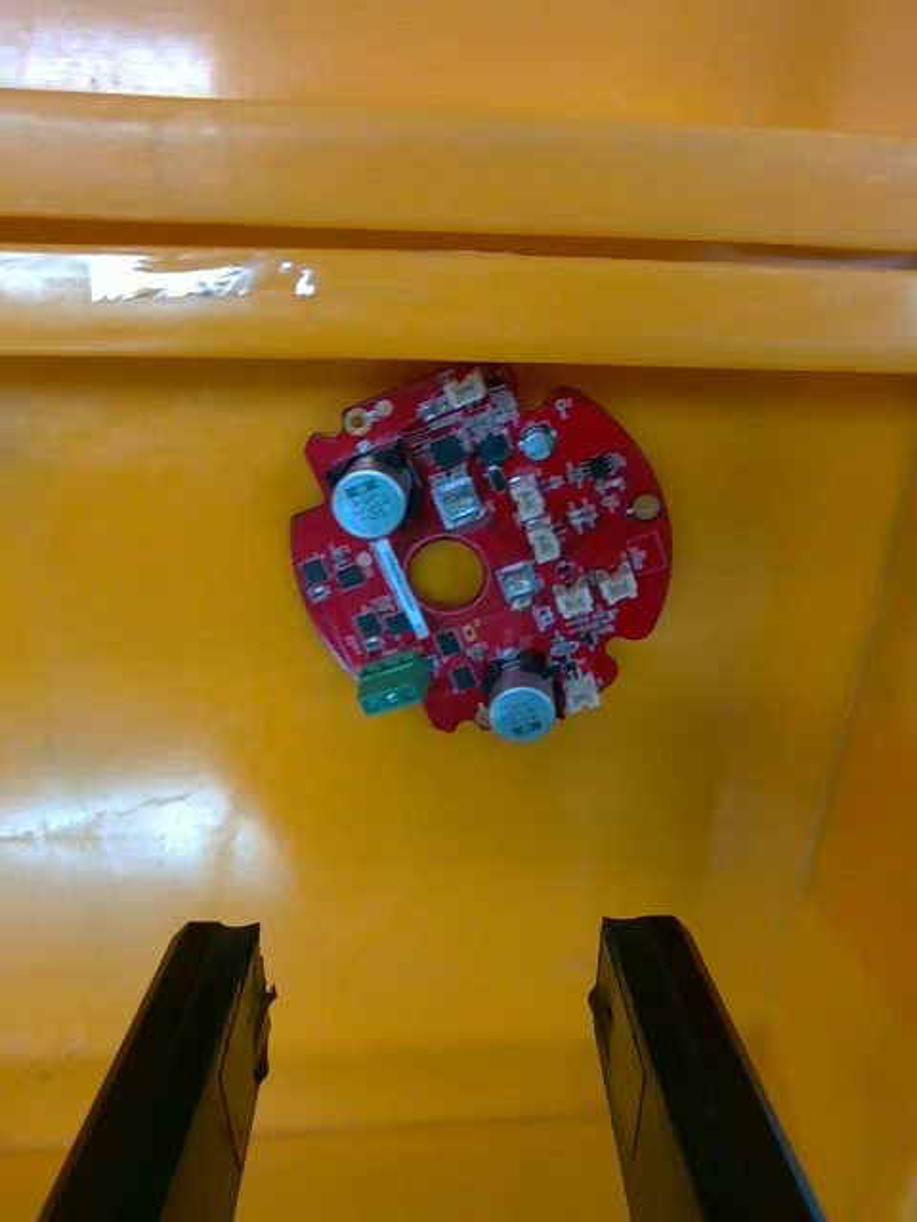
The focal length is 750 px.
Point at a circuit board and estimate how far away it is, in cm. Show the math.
Position in the image: (568, 531)
Opposite edges: (308, 608), (660, 491)
Span in the image = √((660 - 308)² + (608 - 491)²) = 371 px
True span ≈ 9.1 cm
Distance from the camera = focal length · true span / span in the image = 750 · 9.1 / 371 = 18.4 cm
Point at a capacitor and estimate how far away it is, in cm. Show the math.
Position in the image: (367, 499)
Opposite edges: (355, 534), (385, 464)
Span in the image = √((385 - 355)² + (534 - 464)²) = 76 px
True span ≈ 1.7 cm
Distance from the camera = focal length · true span / span in the image = 750 · 1.7 / 76 = 16.8 cm
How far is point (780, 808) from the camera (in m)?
0.23
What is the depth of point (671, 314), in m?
0.11
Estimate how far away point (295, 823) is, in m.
0.22
